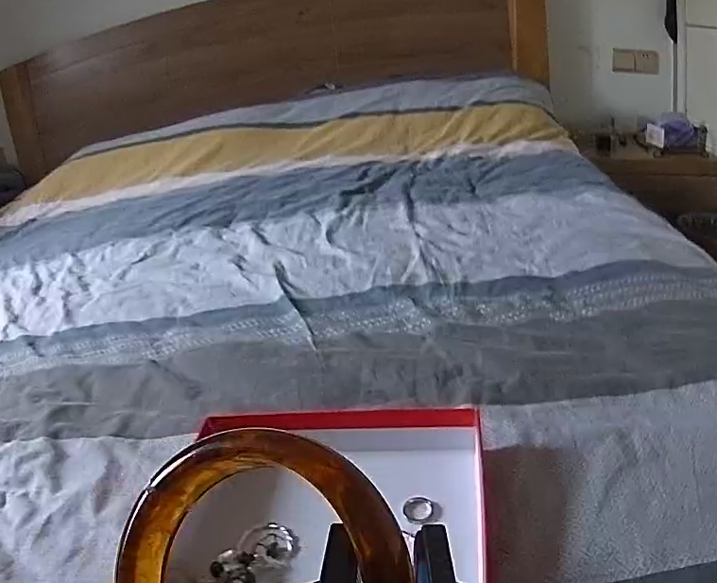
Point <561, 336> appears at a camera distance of 0.544 metres.
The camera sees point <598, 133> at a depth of 1.737 metres.
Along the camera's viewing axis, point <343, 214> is 0.967 metres out.
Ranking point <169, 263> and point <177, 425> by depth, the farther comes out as point <169, 263>.
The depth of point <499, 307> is 0.614 metres.
